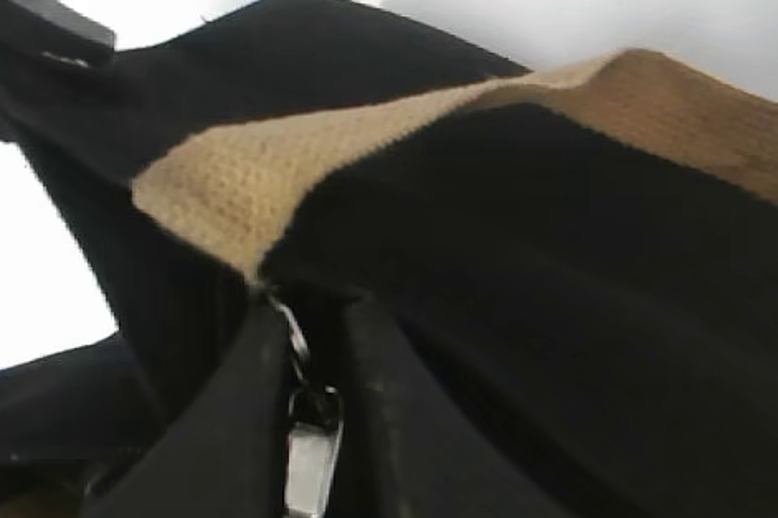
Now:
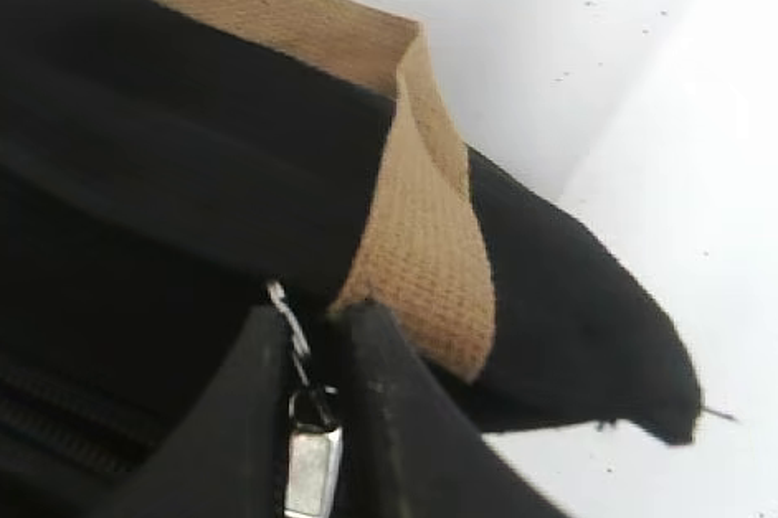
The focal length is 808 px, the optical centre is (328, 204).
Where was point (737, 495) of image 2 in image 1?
out of view
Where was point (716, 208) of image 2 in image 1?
out of view
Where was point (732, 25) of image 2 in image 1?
out of view
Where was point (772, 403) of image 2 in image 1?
out of view
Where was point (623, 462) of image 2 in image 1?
out of view
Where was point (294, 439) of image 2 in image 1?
moved
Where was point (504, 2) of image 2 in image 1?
out of view
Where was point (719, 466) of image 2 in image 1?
out of view
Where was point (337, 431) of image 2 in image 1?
moved
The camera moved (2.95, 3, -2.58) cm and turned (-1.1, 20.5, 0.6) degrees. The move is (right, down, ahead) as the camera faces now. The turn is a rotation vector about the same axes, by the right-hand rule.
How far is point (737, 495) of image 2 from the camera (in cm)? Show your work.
Same point in image 1: out of view, so can't triangulate
Depth by eye ≈ 31.6 cm
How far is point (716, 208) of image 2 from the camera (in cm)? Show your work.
Same point in image 1: out of view, so can't triangulate
Depth by eye ≈ 30.3 cm
